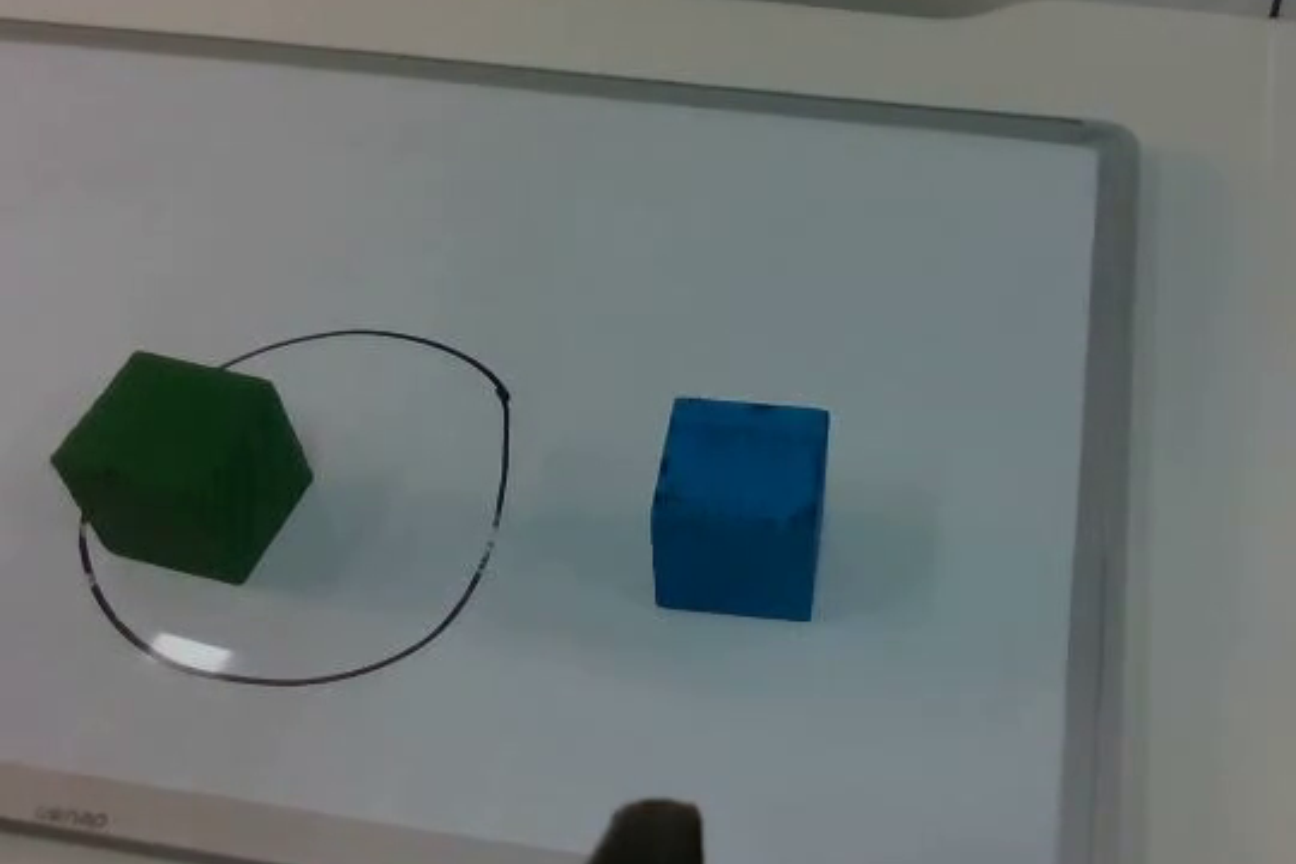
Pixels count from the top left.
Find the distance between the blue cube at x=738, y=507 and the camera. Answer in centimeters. about 44cm
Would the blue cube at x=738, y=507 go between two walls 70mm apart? yes
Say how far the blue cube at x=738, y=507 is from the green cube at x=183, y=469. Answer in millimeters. about 170mm
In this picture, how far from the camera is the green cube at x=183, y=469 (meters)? about 0.45m
